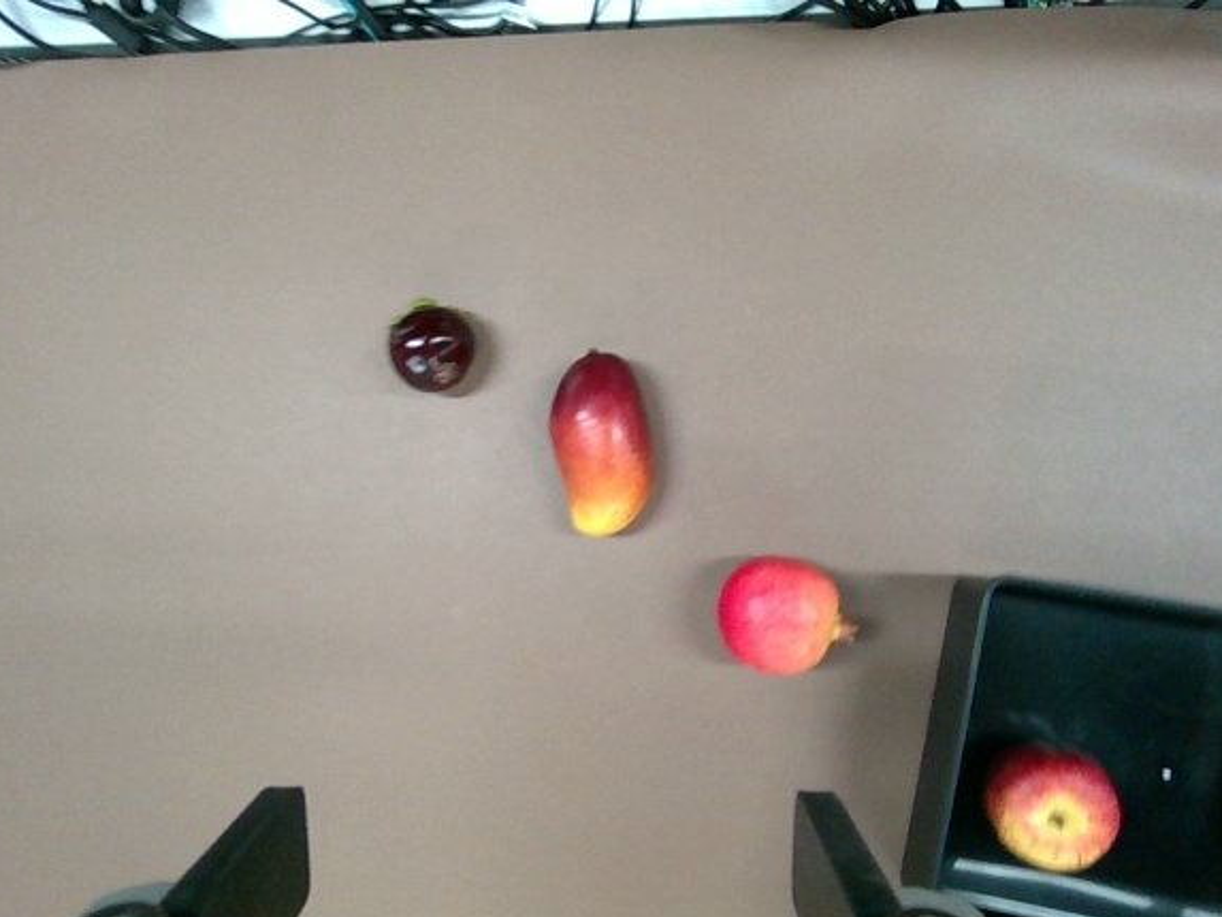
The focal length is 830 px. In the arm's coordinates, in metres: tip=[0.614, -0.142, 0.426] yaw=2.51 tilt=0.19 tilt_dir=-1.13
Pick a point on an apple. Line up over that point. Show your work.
Apple: at (1052, 805)
Going straight down, the gripper lands at: (688, 608)
Offset right in the picture ≈ 0.219 m
Offset up in the picture ≈ -0.111 m
Picture right, in the arm's axes = (cos(yaw), sin(yaw)) = (cos(2.51), sin(2.51)) = (-0.807, 0.590)
Picture up, in the arm's axes = (-sin(yaw), cos(yaw)) = (-0.590, -0.807)
Move = offset right · picture right + offset up · picture up = 0.219 · (-0.807, 0.590) + (-0.111) · (-0.590, -0.807) = (-0.111, 0.219) m
Target = tip + move = (0.614, -0.142) + (-0.111, 0.219) = (0.503, 0.077) m
Length of the move = √((-0.111)² + 0.219²) = 0.246 m
Lined up before moving (within 0.02 m)? 0.246 ≥ 0.02, so no
